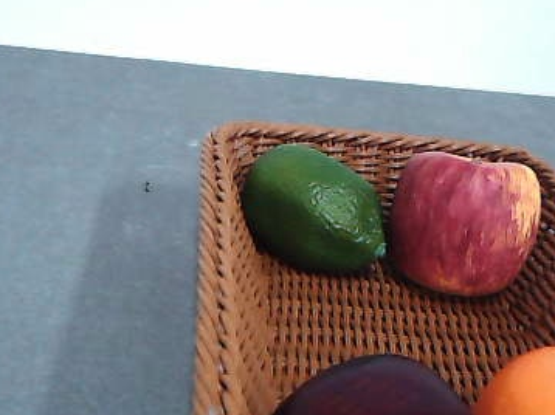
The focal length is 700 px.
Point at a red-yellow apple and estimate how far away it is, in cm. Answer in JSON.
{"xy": [465, 214], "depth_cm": 32.8}
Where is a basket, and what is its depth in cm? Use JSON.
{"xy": [276, 322], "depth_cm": 33.7}
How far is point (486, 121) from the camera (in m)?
0.640
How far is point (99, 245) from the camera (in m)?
0.397
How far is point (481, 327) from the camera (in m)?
0.352
